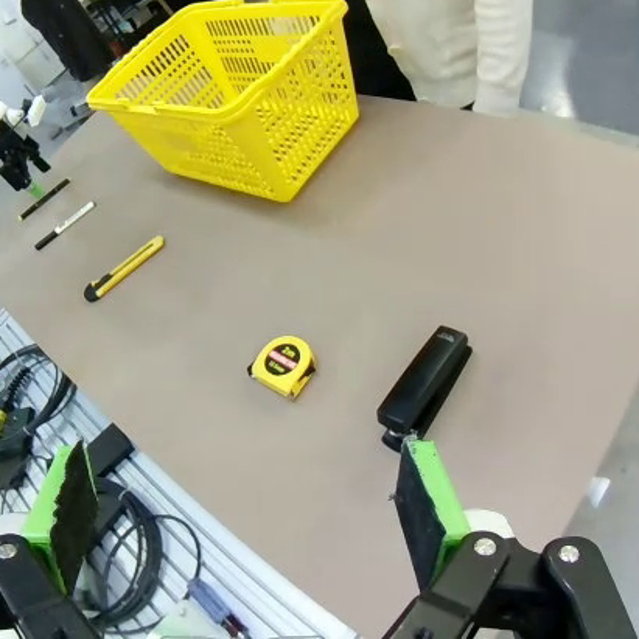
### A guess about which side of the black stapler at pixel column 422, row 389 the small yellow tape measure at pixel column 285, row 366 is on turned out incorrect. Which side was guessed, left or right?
right

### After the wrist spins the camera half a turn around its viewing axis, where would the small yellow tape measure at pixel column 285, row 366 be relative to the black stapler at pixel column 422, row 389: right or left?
right

